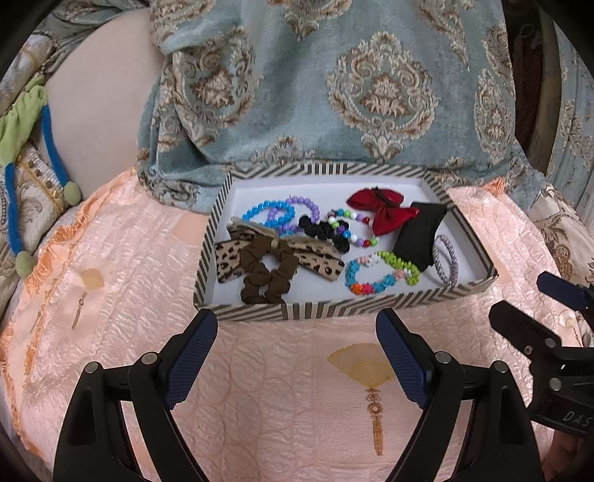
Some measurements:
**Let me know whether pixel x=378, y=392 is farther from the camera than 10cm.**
yep

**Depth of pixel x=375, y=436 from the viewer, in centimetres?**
12.5cm.

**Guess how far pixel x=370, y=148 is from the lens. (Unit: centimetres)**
It's 35.2cm away.

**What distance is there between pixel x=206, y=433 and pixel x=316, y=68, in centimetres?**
I get 49.8cm.

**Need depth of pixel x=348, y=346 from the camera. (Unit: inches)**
Somewhere near 7.4in.

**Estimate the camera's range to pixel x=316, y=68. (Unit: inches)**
About 11.8in.

